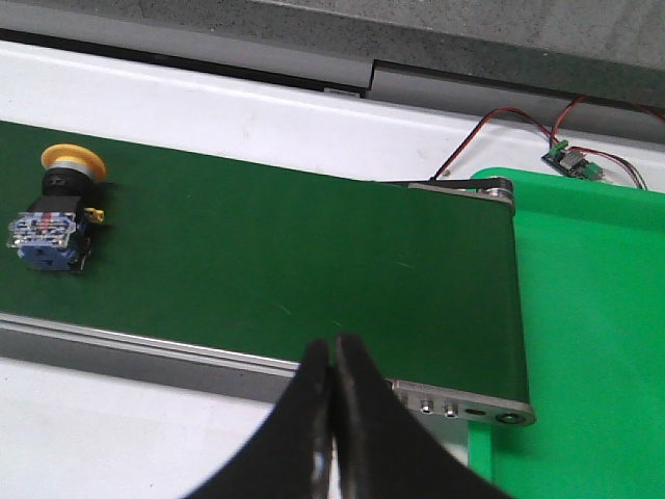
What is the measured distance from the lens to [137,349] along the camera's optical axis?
289mm

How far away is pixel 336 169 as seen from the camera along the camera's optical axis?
1.544ft

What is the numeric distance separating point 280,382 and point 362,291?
0.073 m

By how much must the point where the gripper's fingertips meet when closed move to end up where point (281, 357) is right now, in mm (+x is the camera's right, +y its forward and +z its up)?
(-30, 171, -35)

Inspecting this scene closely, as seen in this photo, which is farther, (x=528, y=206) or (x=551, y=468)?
(x=528, y=206)

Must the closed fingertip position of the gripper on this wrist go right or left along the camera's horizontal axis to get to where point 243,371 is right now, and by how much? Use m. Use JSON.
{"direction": "left", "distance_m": 0.052}

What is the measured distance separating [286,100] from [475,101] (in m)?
0.193

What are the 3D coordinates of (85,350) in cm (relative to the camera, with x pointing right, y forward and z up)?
(-14.6, 30.9, -6.8)

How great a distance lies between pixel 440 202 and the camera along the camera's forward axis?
1.203ft

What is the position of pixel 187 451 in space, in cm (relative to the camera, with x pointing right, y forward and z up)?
(-8.7, 31.6, -13.1)

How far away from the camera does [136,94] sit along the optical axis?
1.671 feet

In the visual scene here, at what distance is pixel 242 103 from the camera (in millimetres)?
515

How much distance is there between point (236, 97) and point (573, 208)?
335 mm

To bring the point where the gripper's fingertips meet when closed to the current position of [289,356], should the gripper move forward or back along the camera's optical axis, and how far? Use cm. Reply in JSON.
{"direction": "forward", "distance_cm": 17.1}

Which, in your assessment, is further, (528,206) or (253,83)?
(253,83)

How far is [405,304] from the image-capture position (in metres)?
0.314

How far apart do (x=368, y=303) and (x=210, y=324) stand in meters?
0.095

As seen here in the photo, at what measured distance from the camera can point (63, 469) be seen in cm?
30.3

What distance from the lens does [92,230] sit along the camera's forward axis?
1.079 ft

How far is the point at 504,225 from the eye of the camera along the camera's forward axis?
35.9 centimetres

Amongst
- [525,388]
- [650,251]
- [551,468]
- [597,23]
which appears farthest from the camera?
[597,23]

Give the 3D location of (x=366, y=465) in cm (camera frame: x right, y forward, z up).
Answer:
(0.5, 6.7, -2.9)

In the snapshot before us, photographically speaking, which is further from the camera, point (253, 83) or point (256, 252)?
point (253, 83)

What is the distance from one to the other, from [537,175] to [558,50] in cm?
11.3

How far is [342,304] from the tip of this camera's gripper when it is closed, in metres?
0.195

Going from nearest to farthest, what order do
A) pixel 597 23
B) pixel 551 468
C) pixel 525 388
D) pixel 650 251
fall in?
1. pixel 525 388
2. pixel 551 468
3. pixel 650 251
4. pixel 597 23

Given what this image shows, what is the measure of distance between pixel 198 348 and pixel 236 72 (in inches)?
13.80
